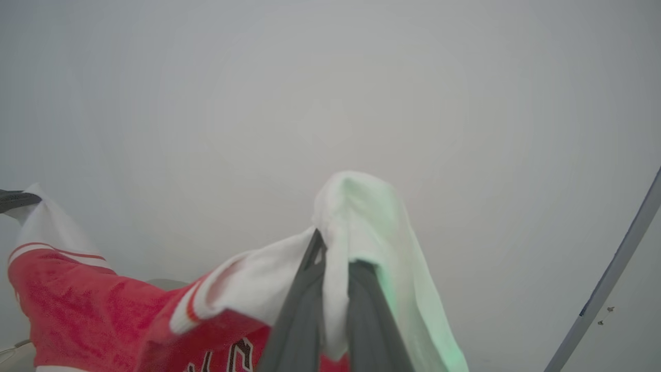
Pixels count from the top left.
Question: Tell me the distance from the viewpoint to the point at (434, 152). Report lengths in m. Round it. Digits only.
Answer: 0.45

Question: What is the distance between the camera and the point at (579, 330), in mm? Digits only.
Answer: 506

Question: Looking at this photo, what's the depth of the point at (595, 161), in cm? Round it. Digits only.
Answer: 36

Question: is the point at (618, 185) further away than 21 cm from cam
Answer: Yes.

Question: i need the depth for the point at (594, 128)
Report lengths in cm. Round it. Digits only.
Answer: 35

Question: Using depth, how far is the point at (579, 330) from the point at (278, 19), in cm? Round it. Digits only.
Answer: 84

